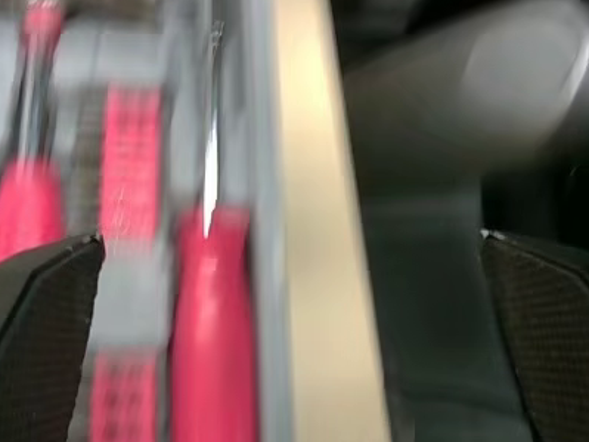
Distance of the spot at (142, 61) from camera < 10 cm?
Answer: No
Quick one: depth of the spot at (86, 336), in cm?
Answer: 9.2 cm
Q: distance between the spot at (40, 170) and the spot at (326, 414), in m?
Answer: 0.106 m
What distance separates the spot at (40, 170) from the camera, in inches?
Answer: 6.2 in
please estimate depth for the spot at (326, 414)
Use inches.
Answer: 6.5 in
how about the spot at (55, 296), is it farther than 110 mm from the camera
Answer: No
